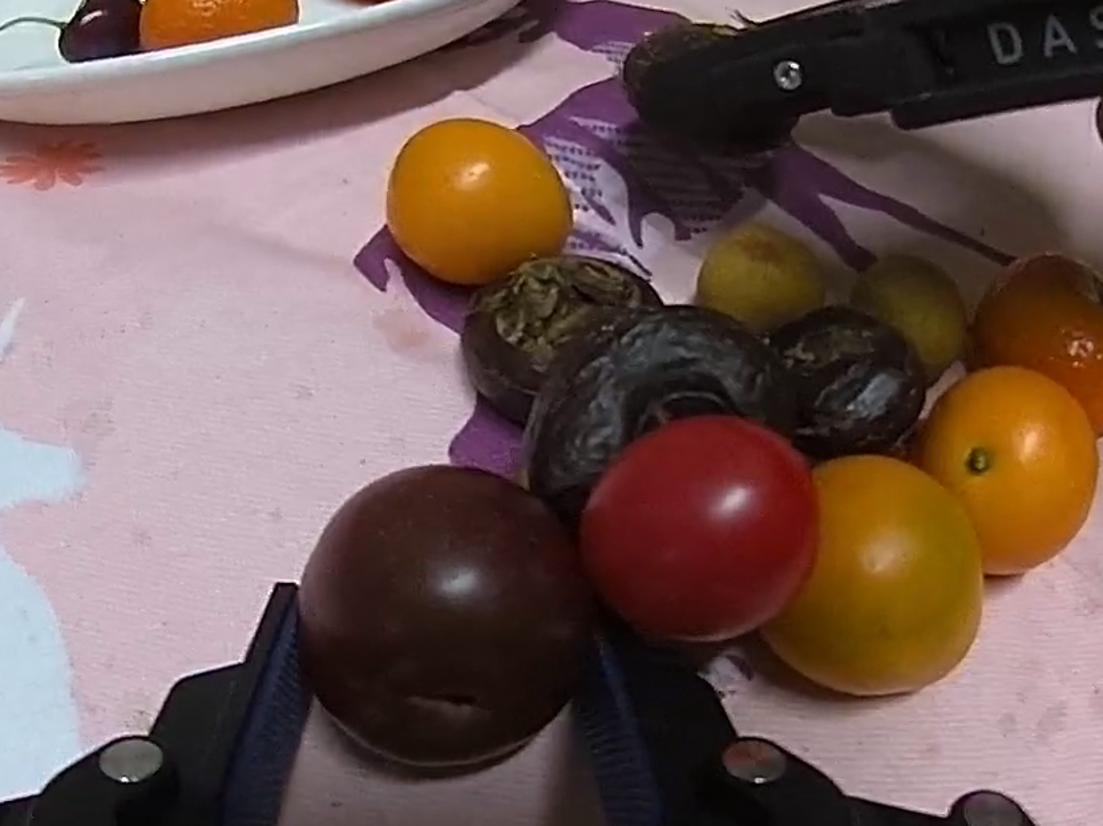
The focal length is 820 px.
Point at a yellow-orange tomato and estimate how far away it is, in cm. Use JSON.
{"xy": [476, 201], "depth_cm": 15.6}
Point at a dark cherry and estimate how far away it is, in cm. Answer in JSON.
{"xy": [447, 602], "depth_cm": 9.5}
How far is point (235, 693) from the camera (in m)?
0.09
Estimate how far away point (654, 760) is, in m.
0.08
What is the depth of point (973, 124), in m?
0.22
